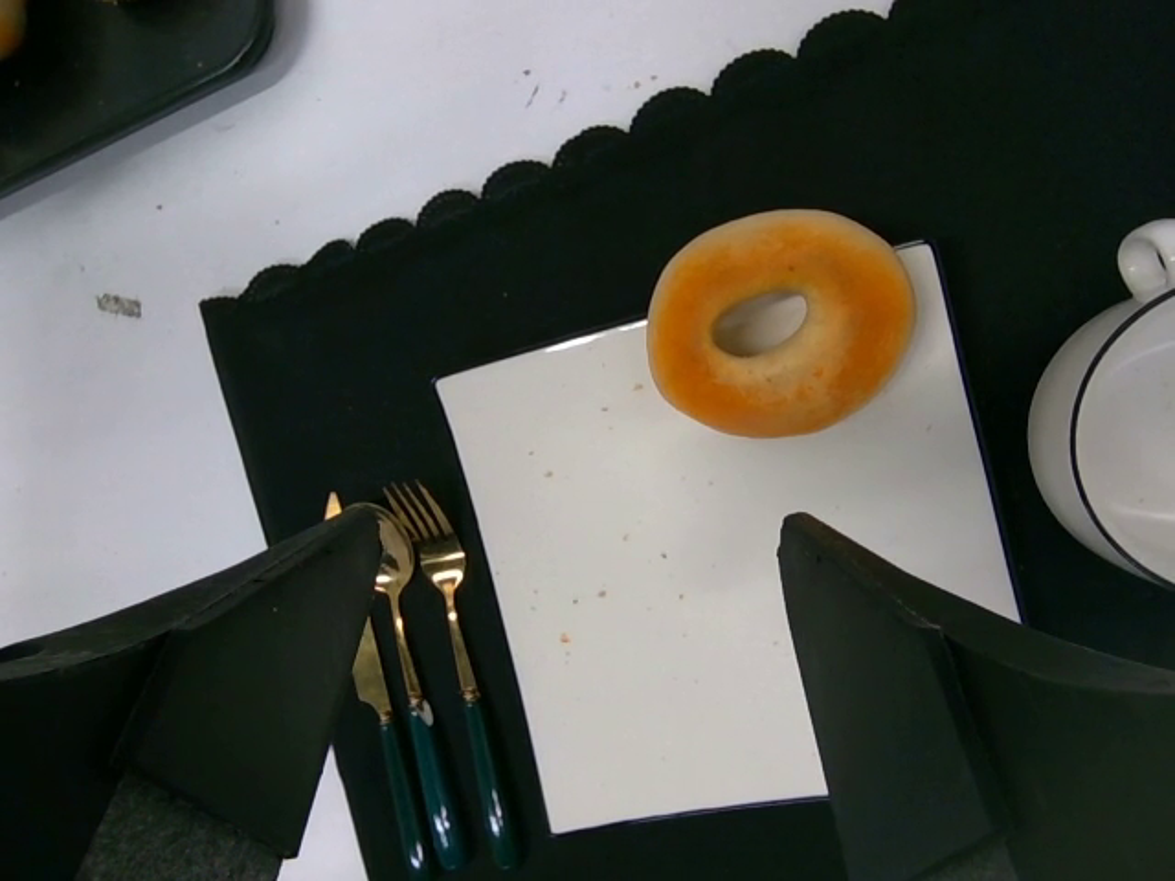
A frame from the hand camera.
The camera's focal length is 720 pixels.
**Which is nearer the left edge of the frame, the orange bagel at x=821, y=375 or the white two-handled cup?**
The orange bagel

**If I drag the orange bagel straight away from the white two-handled cup, which way does it move in the image, right or left?**
Left

**Which side of the photo is the black tray at x=100, y=68 not on, left or right?**
Right

